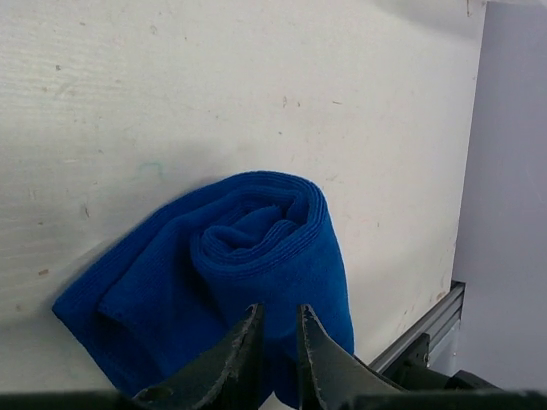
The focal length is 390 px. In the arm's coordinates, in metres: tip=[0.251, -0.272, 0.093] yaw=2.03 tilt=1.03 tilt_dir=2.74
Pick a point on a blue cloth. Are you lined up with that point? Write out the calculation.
Blue cloth: at (246, 240)
Where the gripper would land if it went straight down: (213, 285)
Error right in the image ≈ 0.019 m
Error up in the image ≈ 0.016 m
Image right, in the arm's axes = (cos(yaw), sin(yaw)) = (cos(2.03), sin(2.03)) = (-0.443, 0.896)
Image up, in the arm's axes = (-sin(yaw), cos(yaw)) = (-0.896, -0.443)
Move = error right × image right + error up × image up = 0.019 × (-0.443, 0.896) + 0.016 × (-0.896, -0.443) = (-0.023, 0.010) m
Goal = tip + move = (0.251, -0.272) + (-0.023, 0.010) = (0.228, -0.262) m
Distance to move = √((-0.023)² + 0.010²) = 0.025 m
Lined up (within 0.02 m)? 0.025 ≥ 0.02, so no
